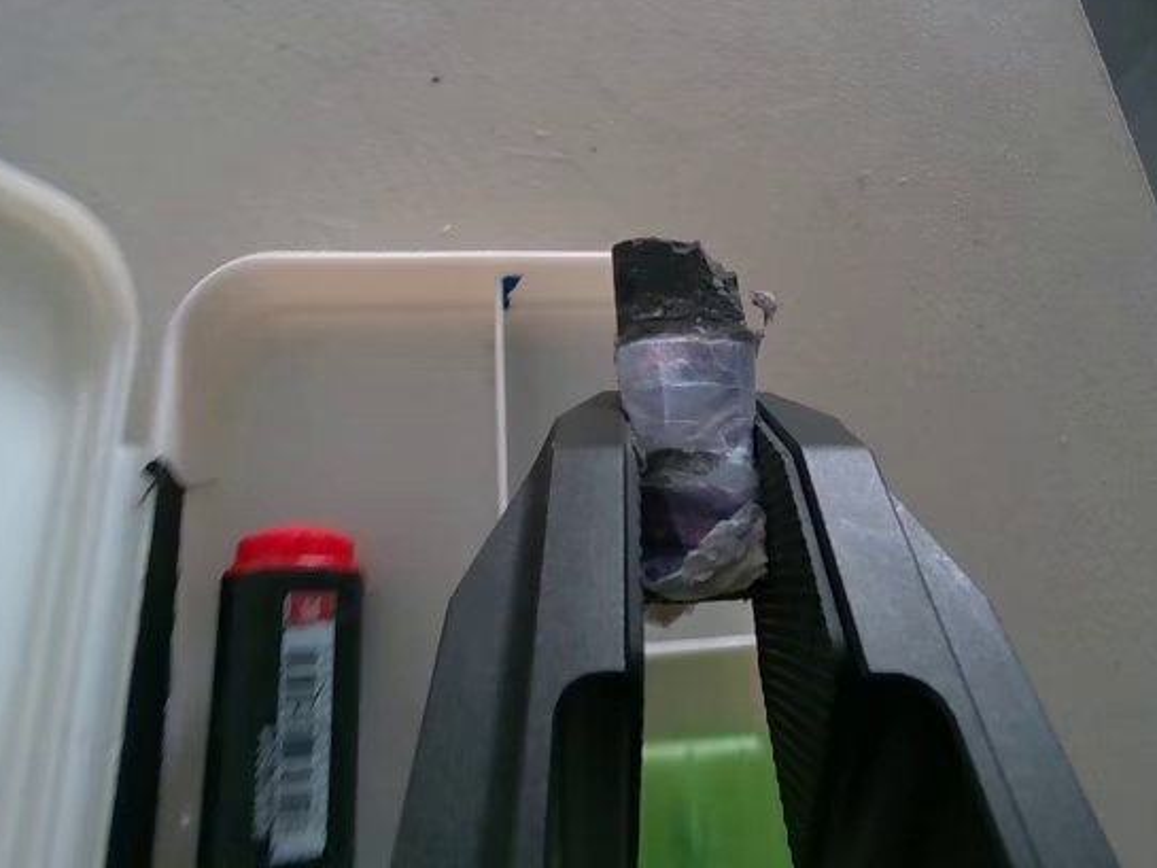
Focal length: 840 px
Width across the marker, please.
1.3 cm

